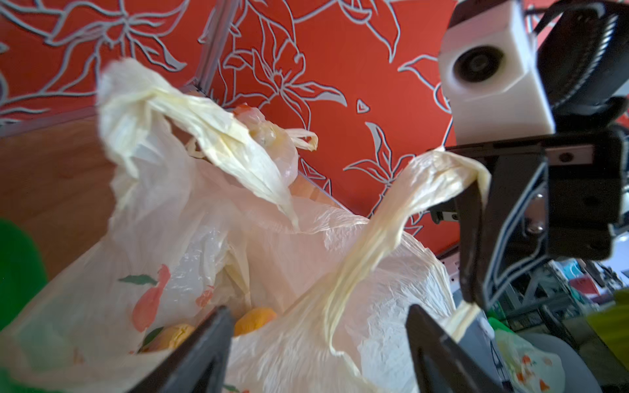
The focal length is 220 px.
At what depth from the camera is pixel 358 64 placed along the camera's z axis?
0.59 meters

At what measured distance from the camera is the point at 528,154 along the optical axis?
0.13m

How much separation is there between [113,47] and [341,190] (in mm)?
659

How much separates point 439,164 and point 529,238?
0.07m

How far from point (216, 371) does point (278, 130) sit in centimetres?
38.3

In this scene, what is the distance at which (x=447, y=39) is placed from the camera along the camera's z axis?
116 mm

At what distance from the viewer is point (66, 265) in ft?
0.89

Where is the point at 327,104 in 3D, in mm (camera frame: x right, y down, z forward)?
(28, -242, 665)

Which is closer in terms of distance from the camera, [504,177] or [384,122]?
[504,177]

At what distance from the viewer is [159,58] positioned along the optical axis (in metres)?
0.52

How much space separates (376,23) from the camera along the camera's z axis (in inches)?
21.39

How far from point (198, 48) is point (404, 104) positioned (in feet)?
1.95

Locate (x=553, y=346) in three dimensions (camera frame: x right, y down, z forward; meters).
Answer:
(1.002, 0.628, 0.938)

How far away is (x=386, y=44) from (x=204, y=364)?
0.67m

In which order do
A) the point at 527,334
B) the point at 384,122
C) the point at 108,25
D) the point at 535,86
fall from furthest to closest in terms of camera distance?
the point at 527,334 → the point at 384,122 → the point at 108,25 → the point at 535,86

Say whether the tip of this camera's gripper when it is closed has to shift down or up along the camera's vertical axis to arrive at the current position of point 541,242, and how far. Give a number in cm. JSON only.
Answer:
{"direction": "up", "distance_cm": 2.2}

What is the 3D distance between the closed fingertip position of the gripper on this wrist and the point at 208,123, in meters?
0.10

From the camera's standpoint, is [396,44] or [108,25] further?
[396,44]

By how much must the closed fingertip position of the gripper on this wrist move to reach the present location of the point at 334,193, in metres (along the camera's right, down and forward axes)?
(0.061, -0.038, 0.717)

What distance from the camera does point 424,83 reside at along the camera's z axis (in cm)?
58.1

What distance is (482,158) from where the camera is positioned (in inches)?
5.69

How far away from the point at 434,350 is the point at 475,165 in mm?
97

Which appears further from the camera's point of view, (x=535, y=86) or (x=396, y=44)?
(x=396, y=44)

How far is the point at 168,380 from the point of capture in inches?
2.38

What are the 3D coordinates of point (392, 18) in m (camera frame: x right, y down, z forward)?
(0.180, -0.388, 0.532)

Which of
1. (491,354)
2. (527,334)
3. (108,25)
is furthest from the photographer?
(527,334)

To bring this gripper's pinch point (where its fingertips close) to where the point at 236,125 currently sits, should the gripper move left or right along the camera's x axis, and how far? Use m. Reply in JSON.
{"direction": "left", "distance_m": 0.045}
